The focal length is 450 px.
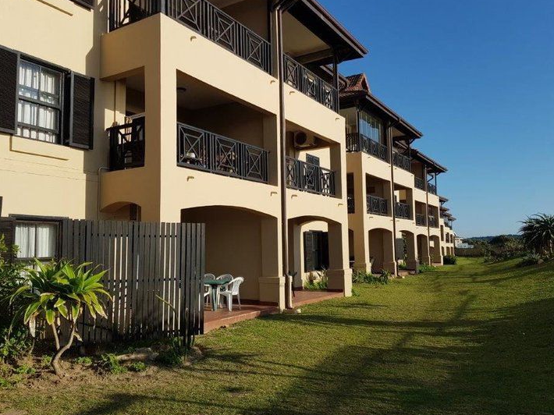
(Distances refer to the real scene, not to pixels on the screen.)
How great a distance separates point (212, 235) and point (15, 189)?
6.45 metres

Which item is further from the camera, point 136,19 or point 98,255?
point 136,19

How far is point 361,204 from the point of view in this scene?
20323mm

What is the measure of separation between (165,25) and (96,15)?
1.84 m

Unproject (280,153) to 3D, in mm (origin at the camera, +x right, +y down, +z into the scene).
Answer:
(96, -1468, 12270)

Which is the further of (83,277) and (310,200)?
(310,200)

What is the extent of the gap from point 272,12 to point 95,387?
10.4 m

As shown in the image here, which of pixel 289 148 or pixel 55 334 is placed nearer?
pixel 55 334

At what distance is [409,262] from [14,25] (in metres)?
25.0

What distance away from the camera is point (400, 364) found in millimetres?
7046

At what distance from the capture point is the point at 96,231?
679 centimetres

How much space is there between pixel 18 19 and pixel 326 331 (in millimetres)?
8264

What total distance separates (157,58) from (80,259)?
4.07 meters

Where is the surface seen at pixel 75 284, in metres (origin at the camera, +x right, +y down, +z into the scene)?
(-2.56, 0.98, 5.71)

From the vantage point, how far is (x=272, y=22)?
1243cm

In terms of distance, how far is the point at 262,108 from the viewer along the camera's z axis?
462 inches

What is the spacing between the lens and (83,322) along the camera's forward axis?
6515mm

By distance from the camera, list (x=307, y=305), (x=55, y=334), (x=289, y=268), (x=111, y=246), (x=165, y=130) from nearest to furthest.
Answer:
(x=55, y=334)
(x=111, y=246)
(x=165, y=130)
(x=307, y=305)
(x=289, y=268)

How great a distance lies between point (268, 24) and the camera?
12.5 metres

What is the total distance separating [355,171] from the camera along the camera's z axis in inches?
822

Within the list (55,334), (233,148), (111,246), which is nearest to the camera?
(55,334)

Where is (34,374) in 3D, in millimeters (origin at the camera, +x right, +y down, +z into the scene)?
(-3084, 2121, 5716)

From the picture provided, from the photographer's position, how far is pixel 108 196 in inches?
353
